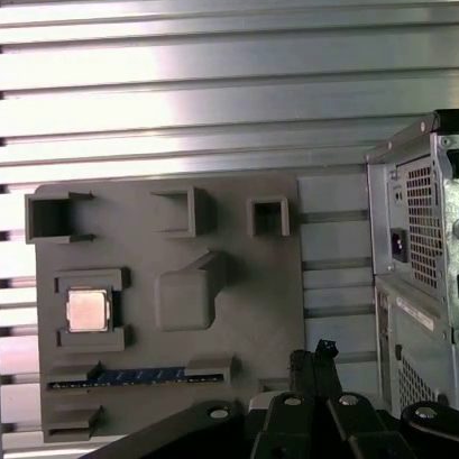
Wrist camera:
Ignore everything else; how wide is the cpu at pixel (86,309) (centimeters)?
3.5
